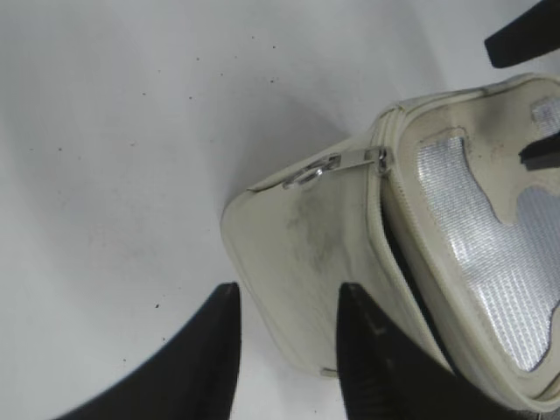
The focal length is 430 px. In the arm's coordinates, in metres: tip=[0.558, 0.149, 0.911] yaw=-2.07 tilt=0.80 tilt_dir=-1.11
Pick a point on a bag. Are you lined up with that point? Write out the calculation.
Bag: at (289, 289)
Going straight down, the gripper lands at: (153, 315)
Error right in the image ≈ 0.058 m
Error up in the image ≈ 0.015 m
Image right, in the arm's axes = (cos(yaw), sin(yaw)) = (cos(-2.07), sin(-2.07)) = (-0.479, -0.878)
Image up, in the arm's axes = (-sin(yaw), cos(yaw)) = (0.878, -0.479)
Move = error right × image right + error up × image up = 0.058 × (-0.479, -0.878) + 0.015 × (0.878, -0.479) = (-0.015, -0.058) m
Target = tip + move = (0.558, 0.149) + (-0.015, -0.058) = (0.543, 0.091) m
Length of the move = √((-0.015)² + (-0.058)²) = 0.060 m
Lined up (within 0.02 m)? 0.060 ≥ 0.02, so no
